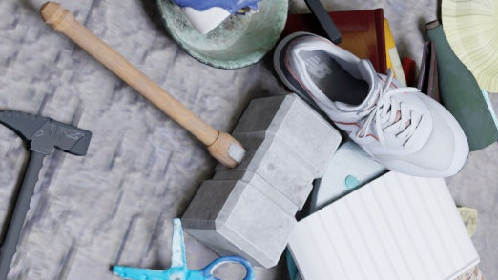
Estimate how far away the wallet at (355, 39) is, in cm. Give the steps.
Edges: (286, 22), (391, 63)
True size parallel to the image plane ≈ 12.6 cm
Apparent size = √((391 − 286)² + (63 − 22)²) = 113 px
Focal length ≈ 880 px
Distance = focal length × true size / apparent size = 880 × 12.6 / 113 = 98.1 cm
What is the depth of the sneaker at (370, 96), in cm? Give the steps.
Edges: (274, 51), (463, 166)
True size parallel to the image plane ≈ 22.7 cm
Apparent size = √((463 − 274)² + (166 − 51)²) = 221 px
Distance = focal length × true size / apparent size = 880 × 22.7 / 221 = 90.4 cm
